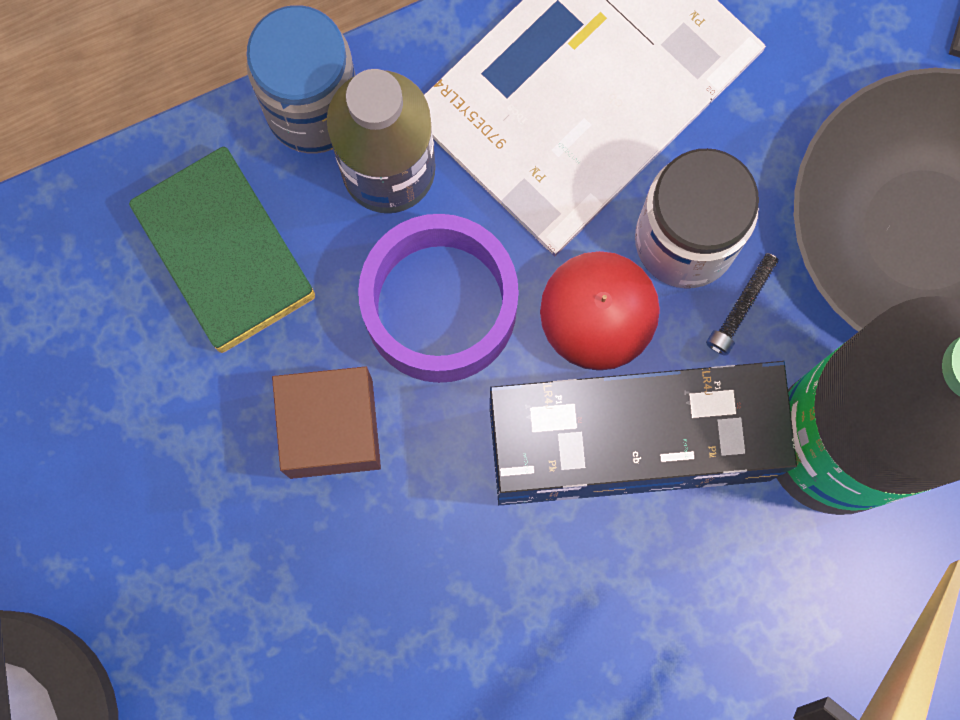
How much distance lies between the jar seen at column 298, row 74 and the spot at pixel column 138, row 444, point to point? [centimeters] A rough figure will do. Answer: 25cm
i need the depth for the sponge seen at column 222, row 249
[centimeters] A rough figure will do. Answer: Estimated at 104cm.
Can you tell how far the block seen at column 326, row 422 is from the camera? [centimeters] A rough figure will do. Answer: Estimated at 99cm.
